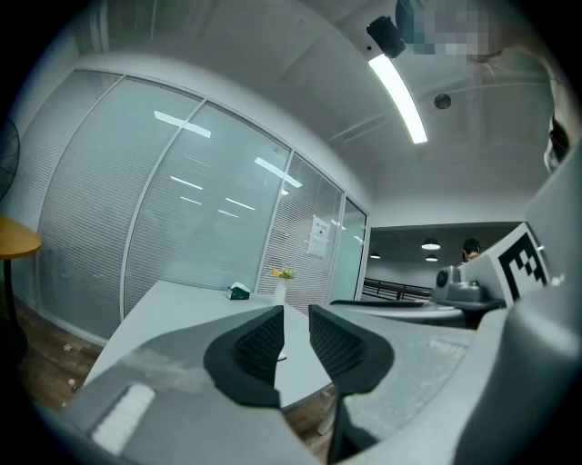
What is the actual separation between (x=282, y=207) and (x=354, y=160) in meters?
1.97

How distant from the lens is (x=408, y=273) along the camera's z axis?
374.1cm

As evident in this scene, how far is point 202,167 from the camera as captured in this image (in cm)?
91.4

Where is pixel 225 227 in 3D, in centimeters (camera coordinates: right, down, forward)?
(-54.4, -5.3, 103.3)

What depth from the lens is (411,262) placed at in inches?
148.43

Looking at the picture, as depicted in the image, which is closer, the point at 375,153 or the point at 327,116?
the point at 327,116

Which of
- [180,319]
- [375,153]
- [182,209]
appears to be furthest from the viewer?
[375,153]

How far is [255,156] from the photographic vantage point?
118.9cm

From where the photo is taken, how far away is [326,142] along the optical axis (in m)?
1.86

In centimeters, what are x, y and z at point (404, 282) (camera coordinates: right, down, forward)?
(376.8, 166.2, 376.4)

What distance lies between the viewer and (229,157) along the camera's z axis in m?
1.04

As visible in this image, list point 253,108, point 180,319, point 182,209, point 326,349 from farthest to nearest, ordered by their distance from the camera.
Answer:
point 253,108
point 182,209
point 180,319
point 326,349

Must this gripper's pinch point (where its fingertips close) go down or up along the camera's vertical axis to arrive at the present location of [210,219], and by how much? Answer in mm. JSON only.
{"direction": "up", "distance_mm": 168}

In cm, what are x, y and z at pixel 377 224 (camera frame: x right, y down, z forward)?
(166.2, -18.2, 244.1)

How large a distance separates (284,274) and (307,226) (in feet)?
2.46

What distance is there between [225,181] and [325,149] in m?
1.54

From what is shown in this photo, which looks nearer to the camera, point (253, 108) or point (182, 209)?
point (182, 209)

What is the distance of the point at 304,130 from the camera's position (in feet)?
5.24

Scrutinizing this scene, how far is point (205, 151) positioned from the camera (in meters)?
0.92

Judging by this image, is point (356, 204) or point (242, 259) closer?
point (242, 259)

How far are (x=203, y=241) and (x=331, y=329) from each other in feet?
3.62

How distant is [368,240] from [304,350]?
2497 millimetres

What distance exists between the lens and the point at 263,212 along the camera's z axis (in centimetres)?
124.1

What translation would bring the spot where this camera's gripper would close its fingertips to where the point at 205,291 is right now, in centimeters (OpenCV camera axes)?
(-63.2, 36.0, 72.7)

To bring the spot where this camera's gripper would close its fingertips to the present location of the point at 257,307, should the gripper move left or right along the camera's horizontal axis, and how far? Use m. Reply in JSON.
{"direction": "left", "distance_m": 0.246}

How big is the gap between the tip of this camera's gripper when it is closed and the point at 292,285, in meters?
1.39

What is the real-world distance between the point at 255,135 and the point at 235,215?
2.809 ft
